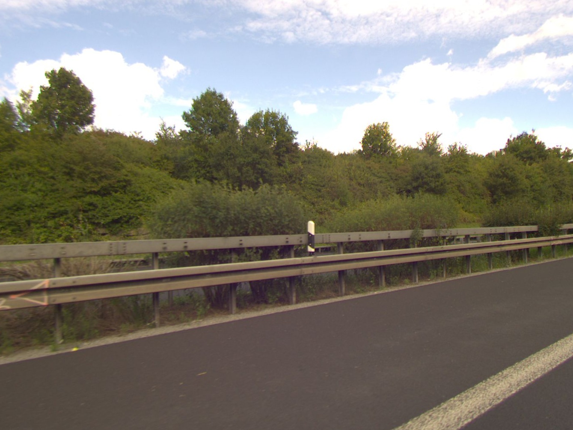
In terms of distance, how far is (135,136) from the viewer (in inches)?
1894

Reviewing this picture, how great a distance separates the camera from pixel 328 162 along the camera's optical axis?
45.5m

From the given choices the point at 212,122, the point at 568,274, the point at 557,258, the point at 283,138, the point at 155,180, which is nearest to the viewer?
the point at 568,274

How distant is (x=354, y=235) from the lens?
351 inches

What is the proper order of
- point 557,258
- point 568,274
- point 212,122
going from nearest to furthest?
point 568,274 < point 557,258 < point 212,122

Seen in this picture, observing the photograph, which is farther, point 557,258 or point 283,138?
point 283,138

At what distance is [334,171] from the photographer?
43586 millimetres

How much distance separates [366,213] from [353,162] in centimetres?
4078

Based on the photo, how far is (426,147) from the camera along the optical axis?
194 ft

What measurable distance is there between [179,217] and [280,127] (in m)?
37.6

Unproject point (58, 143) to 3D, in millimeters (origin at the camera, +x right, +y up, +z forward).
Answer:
(-17644, 5334, 33480)

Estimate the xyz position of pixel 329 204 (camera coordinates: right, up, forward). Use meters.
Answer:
(4.11, 1.00, 40.57)

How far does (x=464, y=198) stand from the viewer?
177 ft

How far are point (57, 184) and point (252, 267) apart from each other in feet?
89.5

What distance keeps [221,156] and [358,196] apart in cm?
1687

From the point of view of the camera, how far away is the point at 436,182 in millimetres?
46465

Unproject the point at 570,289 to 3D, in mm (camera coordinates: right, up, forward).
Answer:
(5523, -1395, 8102)

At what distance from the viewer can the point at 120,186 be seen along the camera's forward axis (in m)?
32.1

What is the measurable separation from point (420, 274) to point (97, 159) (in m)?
26.1

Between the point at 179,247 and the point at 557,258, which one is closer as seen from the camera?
the point at 179,247

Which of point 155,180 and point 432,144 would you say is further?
point 432,144

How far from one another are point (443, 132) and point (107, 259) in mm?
58153

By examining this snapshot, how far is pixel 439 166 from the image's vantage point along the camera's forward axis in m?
47.0
